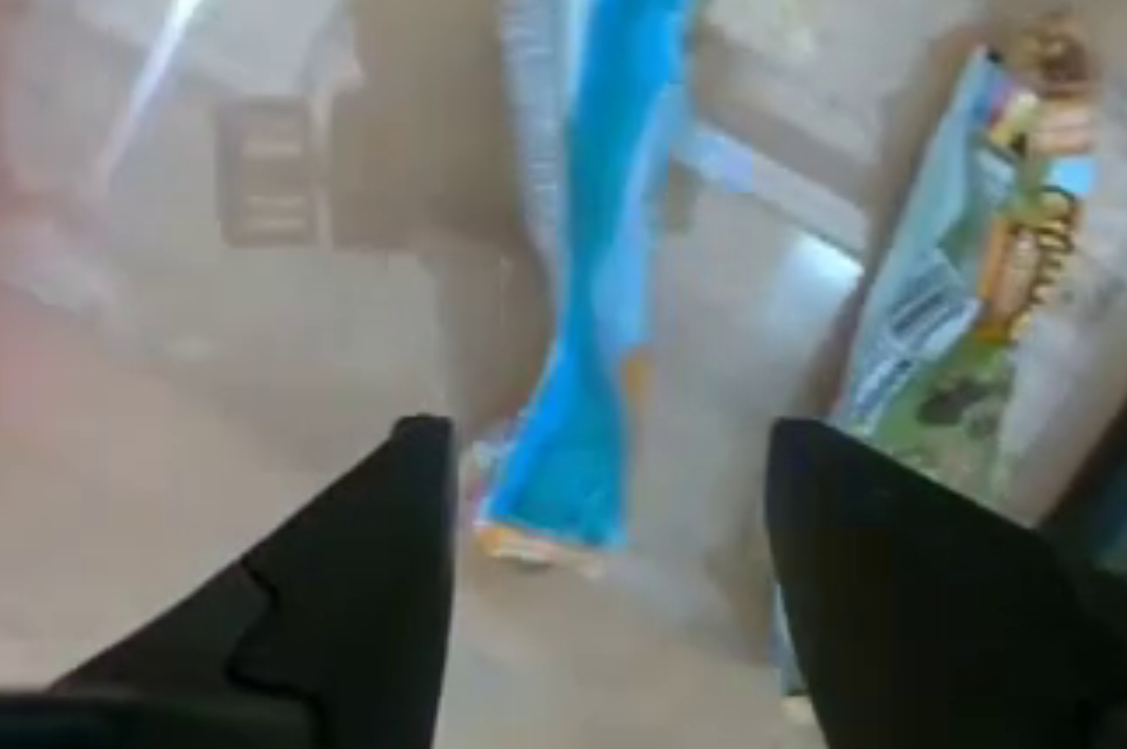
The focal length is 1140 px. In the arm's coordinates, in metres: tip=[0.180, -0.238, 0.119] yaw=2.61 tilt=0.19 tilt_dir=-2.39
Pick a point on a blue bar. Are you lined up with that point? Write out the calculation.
Blue bar: pixel (586, 236)
Spot straight below the gripper: (526, 254)
Error right in the image ≈ 0.010 m
Error up in the image ≈ 0.006 m
Image right, in the arm's axes = (cos(yaw), sin(yaw)) = (cos(2.61), sin(2.61)) = (-0.862, 0.507)
Image up, in the arm's axes = (-sin(yaw), cos(yaw)) = (-0.507, -0.862)
Move = error right × image right + error up × image up = 0.010 × (-0.862, 0.507) + 0.006 × (-0.507, -0.862) = (-0.012, 0.000) m
New position = tip + move = (0.180, -0.238) + (-0.012, 0.000) = (0.168, -0.238) m
Distance to move = √((-0.012)² + 0.000²) = 0.012 m
Lined up (within 0.02 m)? 0.012 < 0.02, so yes
